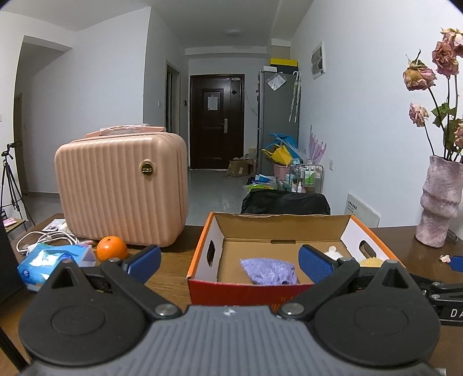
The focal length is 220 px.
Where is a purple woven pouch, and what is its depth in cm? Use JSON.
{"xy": [269, 272], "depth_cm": 30.8}
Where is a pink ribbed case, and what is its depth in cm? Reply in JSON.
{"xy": [106, 195], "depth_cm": 39.0}
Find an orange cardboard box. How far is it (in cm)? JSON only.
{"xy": [285, 232], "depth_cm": 47.3}
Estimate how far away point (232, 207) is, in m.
2.820
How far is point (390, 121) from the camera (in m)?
0.864
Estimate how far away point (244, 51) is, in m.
3.743
